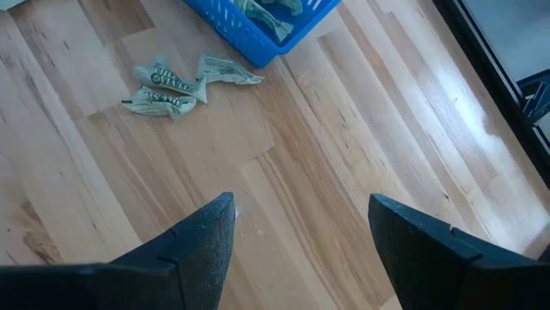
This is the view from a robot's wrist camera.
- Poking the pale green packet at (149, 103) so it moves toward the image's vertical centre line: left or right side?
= left
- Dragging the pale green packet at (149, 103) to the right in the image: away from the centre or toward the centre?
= toward the centre
